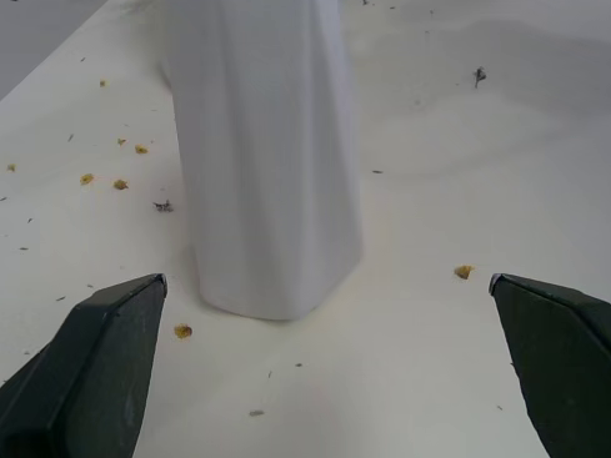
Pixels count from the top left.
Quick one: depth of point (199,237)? roughly 184 mm
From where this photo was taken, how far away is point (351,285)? roughly 231 mm
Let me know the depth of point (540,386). roughly 88 mm
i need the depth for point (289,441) roughly 186 mm
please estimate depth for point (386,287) roughly 231 mm
